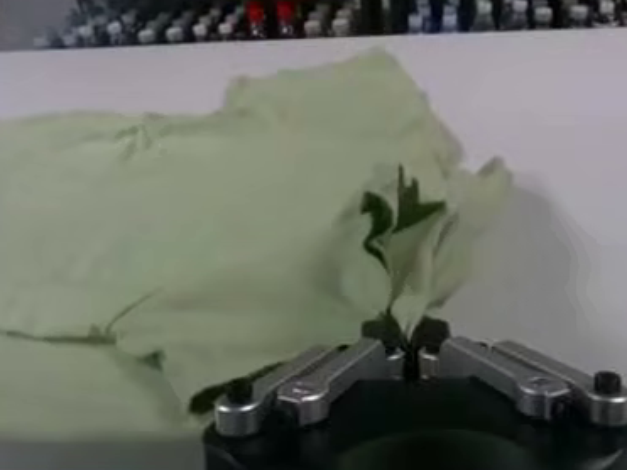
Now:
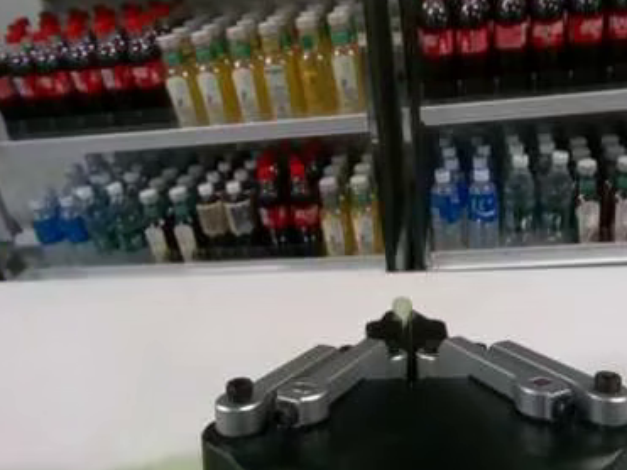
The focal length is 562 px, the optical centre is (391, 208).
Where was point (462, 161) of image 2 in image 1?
[433, 9]
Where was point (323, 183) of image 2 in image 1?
[308, 25]
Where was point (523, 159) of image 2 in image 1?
[487, 6]
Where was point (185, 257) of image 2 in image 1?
hidden
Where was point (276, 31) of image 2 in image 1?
out of view
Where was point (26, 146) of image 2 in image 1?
out of view
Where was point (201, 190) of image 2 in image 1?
[196, 30]
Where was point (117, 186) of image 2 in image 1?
[116, 26]
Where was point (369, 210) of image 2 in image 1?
hidden
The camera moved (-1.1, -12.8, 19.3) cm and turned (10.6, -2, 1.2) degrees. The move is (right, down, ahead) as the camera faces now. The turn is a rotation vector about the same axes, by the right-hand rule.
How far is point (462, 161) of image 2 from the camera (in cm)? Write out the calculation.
In image 1: (433, 9)
Lens distortion: small
Corrected for the turn = (433, 9) rotated by (-10.6, 2, -1.2) degrees = (447, 119)
Disparity in y = 119 − 161 = -42 px
Pixels from centre = 119 − 208 = -89 px
Depth = (focal length × move down − pixels from centre × move ahead) / disparity = (562 × (-12.8) − (-89) × 19.3) / (-42) = (-7193.6 − (-1717.7)) / (-42) = -5475.9 / (-42) = 130.4 cm
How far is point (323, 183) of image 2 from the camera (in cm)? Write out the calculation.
In image 1: (308, 25)
Lens distortion: small
Corrected for the turn = (308, 25) rotated by (-10.6, 2, -1.2) degrees = (328, 137)
Disparity in y = 137 − 183 = -46 px
Pixels from centre = 137 − 208 = -71 px
Depth = (focal length × move down − pixels from centre × move ahead) / disparity = (562 × (-12.8) − (-71) × 19.3) / (-46) = (-7193.6 − (-1370.3)) / (-46) = -5823.3 / (-46) = 126.6 cm
